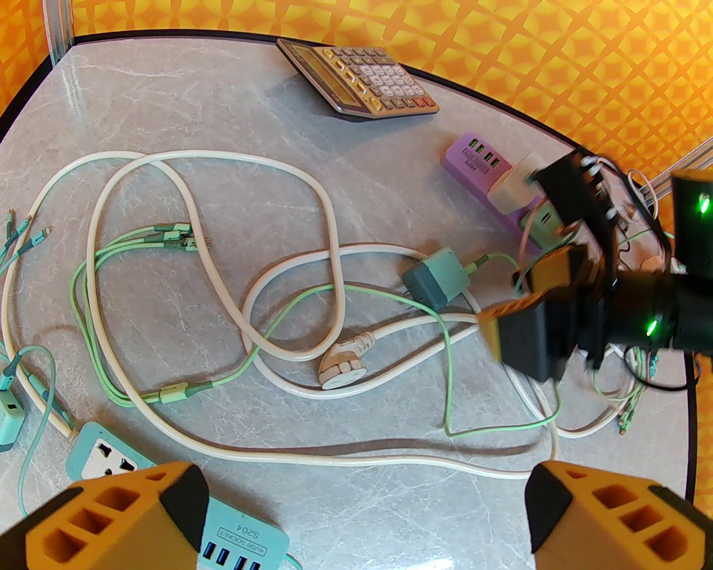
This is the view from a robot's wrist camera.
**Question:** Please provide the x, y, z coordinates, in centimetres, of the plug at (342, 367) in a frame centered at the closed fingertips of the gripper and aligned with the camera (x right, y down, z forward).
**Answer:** (-0.5, 0.2, 16.9)

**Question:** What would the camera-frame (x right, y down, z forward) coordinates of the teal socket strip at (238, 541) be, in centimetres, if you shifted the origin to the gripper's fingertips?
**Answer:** (-7.3, 11.4, 10.6)

